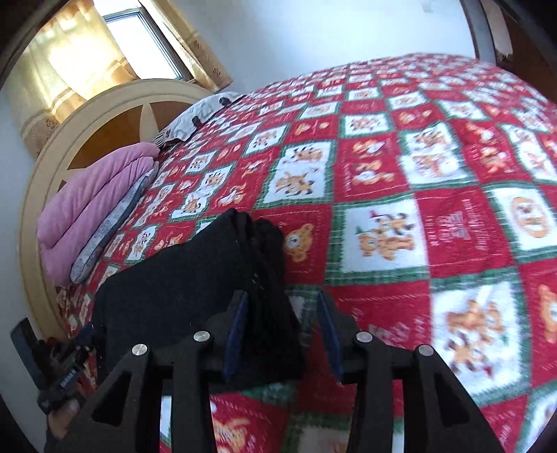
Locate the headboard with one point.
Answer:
(104,115)

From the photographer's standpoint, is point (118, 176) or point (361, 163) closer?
point (361, 163)

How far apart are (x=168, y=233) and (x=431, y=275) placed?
1.119ft

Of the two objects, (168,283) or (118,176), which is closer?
(168,283)

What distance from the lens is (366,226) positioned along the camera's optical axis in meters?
0.177

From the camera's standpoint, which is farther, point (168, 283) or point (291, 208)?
point (291, 208)

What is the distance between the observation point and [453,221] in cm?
14.0

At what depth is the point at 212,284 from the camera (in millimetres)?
145

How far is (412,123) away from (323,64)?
6.151ft

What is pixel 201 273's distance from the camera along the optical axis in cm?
15.4

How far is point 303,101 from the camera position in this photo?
49.2 centimetres

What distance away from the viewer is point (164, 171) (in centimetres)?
60.2

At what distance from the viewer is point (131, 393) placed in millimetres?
41

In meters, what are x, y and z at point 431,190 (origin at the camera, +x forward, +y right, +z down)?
(0.169, 0.149, -0.049)

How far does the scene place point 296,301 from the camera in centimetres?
15.7

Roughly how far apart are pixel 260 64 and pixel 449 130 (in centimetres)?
210.3

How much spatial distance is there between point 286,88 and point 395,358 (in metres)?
0.985

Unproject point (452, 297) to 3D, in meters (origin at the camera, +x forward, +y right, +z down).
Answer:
(0.108, 0.118, 0.040)
